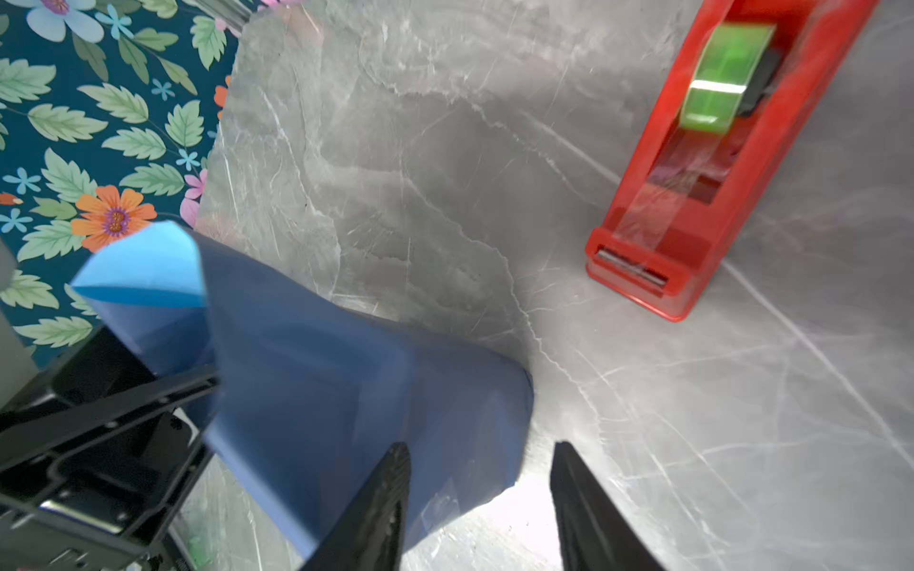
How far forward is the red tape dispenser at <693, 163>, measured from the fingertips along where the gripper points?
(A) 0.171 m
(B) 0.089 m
(B) 0.089 m
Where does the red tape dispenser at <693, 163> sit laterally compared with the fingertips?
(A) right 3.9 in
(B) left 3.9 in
(A) right 3.9 in
